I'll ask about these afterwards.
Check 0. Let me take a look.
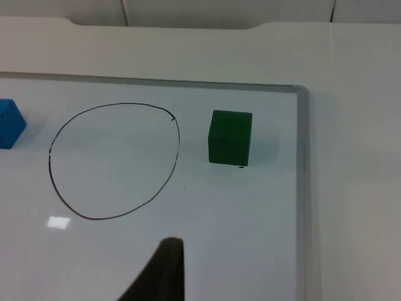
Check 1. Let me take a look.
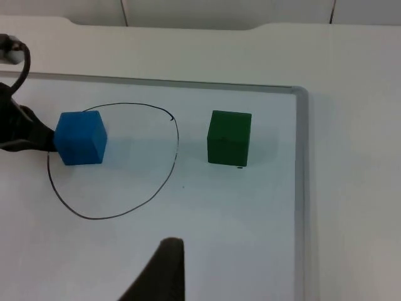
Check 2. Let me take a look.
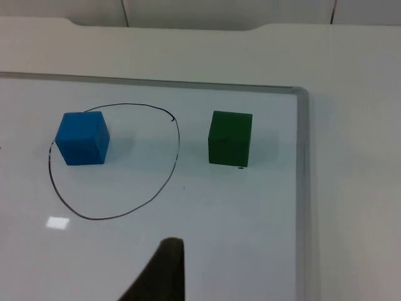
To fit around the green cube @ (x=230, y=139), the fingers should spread 0.050 m.
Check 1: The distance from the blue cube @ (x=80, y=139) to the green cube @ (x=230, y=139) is 0.182 m.
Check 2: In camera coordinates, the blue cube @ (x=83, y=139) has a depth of 0.467 m.
